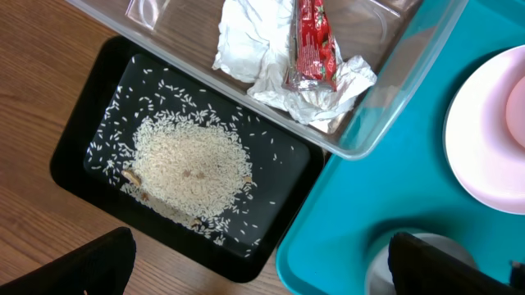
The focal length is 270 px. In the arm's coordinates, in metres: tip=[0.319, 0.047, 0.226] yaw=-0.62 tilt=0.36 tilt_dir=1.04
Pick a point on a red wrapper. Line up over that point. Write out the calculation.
Red wrapper: at (312, 68)
Spot straight below the gripper: (269, 158)
Error right in the picture: about 0.042 m
Error up in the picture: about 0.096 m
Picture right, in the arm's axes = (cos(yaw), sin(yaw)) = (cos(-0.62), sin(-0.62)) = (0.814, -0.581)
Picture up, in the arm's axes = (-sin(yaw), cos(yaw)) = (0.581, 0.814)
Move = error right * picture right + error up * picture up = 0.042 * (0.814, -0.581) + 0.096 * (0.581, 0.814) = (0.090, 0.054) m
Target = tip + move = (0.319, 0.047) + (0.090, 0.054) = (0.409, 0.101) m
Distance to move = sqrt(0.090^2 + 0.054^2) = 0.105 m
Already lined up (within 0.02 m)? 0.105 >= 0.02, so no
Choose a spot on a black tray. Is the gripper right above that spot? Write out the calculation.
Black tray: at (239, 267)
Spot straight below the gripper: (269, 158)
Error right in the picture: about -0.035 m
Error up in the picture: about -0.137 m
Picture right, in the arm's axes = (cos(yaw), sin(yaw)) = (cos(-0.62), sin(-0.62)) = (0.814, -0.581)
Picture up, in the arm's axes = (-sin(yaw), cos(yaw)) = (0.581, 0.814)
Move = error right * picture right + error up * picture up = -0.035 * (0.814, -0.581) + (-0.137) * (0.581, 0.814) = (-0.108, -0.091) m
Target = tip + move = (0.319, 0.047) + (-0.108, -0.091) = (0.211, -0.044) m
Distance to move = sqrt((-0.108)^2 + (-0.091)^2) = 0.141 m
Lined up (within 0.02 m)? 0.141 >= 0.02, so no
